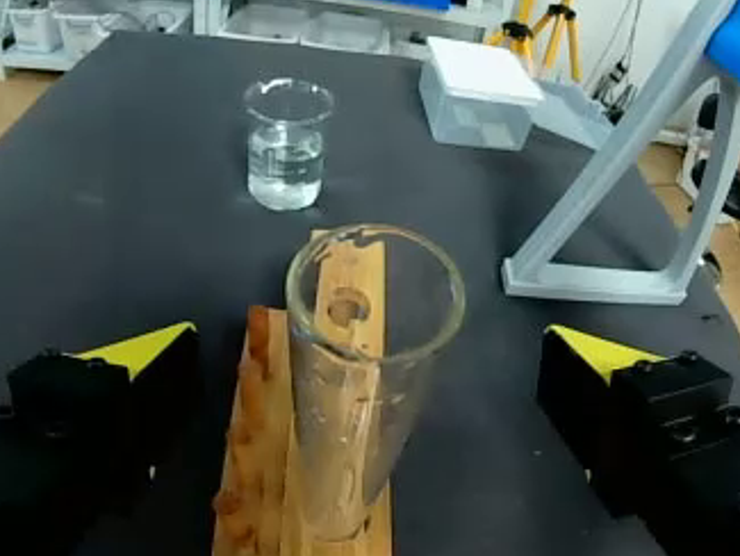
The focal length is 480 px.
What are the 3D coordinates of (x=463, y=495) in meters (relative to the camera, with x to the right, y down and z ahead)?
(0.048, 0.120, 0.238)

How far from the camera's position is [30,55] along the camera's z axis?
1672mm

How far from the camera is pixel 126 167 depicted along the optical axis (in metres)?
0.368

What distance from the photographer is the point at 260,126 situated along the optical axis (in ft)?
1.019

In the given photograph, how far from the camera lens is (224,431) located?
24.4cm

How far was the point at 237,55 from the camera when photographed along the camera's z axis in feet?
1.764

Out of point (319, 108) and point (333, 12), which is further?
point (333, 12)

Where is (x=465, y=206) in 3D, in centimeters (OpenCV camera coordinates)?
(8.1, -6.0, 40.1)

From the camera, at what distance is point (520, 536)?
0.222m

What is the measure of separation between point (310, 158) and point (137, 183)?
0.498 feet

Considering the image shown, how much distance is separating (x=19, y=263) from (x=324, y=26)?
185.6cm

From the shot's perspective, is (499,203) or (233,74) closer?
(499,203)

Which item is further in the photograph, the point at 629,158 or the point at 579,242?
the point at 579,242

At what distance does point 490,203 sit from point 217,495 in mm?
318

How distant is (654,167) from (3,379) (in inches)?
99.66

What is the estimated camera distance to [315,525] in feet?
0.445

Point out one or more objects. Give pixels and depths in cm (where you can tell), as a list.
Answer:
- clear test tube (370, 340)
- white tip box (479, 94): 41.9 cm
- beaker (288, 142)

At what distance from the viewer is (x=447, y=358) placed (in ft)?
0.976
